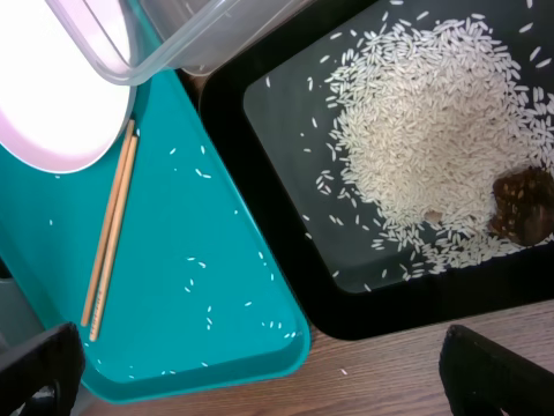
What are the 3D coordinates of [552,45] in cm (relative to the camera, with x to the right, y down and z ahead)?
(13.5, -8.0, 18.9)

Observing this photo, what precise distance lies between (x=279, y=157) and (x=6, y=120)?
25.5 centimetres

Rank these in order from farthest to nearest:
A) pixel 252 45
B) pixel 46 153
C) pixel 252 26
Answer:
pixel 46 153 → pixel 252 45 → pixel 252 26

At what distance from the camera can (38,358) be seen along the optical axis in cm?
7.5

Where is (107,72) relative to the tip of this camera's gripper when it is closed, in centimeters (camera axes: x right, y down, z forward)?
(-7.1, -9.5, 6.8)

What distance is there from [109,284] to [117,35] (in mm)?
230

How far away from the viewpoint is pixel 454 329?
0.304 ft

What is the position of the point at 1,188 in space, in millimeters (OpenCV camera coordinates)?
(-283, -20, 369)

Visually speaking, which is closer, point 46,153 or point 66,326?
point 66,326

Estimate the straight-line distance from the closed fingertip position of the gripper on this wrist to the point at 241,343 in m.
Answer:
0.246

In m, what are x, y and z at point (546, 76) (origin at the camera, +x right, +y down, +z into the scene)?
(0.136, -0.066, 0.193)

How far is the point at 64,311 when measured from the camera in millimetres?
400

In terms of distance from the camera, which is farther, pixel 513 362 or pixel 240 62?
pixel 240 62

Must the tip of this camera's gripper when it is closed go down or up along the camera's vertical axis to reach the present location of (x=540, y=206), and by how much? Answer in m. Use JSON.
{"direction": "up", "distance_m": 0.035}

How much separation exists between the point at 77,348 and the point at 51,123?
0.929 feet

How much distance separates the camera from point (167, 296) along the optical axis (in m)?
0.336

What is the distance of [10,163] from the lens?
352 millimetres

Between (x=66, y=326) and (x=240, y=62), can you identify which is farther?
(x=240, y=62)

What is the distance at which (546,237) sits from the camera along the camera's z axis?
7.87 inches

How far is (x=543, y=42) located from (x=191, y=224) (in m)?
0.249

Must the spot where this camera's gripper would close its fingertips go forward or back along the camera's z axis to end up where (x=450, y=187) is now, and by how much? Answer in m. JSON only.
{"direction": "forward", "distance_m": 0.130}

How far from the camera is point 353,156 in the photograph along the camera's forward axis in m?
0.239

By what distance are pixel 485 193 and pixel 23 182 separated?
39.2cm

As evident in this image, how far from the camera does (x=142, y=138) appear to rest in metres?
0.289

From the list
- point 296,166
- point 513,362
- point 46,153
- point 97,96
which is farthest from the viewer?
point 46,153

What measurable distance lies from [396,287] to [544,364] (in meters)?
0.102

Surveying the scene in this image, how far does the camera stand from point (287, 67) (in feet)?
0.770
